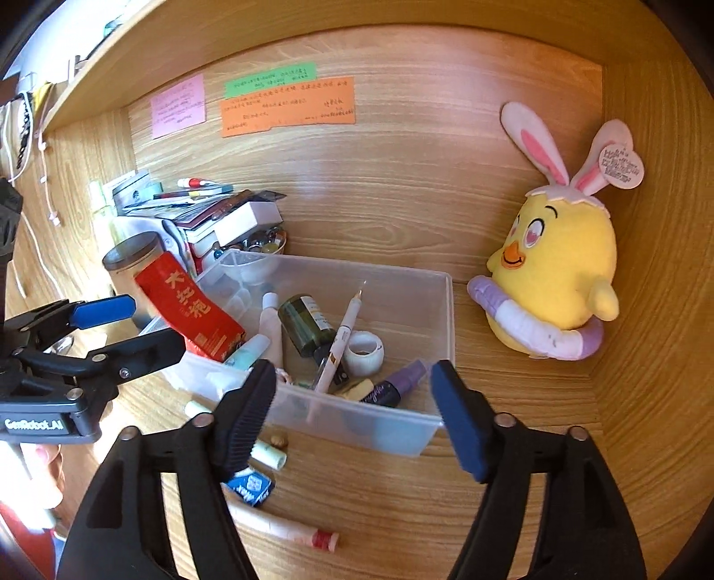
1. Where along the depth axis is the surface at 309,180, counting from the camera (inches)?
Its depth is about 13.8 inches.
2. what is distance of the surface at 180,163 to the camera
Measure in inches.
Close to 14.8 inches.
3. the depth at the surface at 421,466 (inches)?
Roughly 7.0 inches from the viewpoint.
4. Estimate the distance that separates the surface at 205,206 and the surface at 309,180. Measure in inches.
They're about 6.0 inches apart.
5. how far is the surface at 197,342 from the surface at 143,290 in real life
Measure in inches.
About 2.9 inches apart.
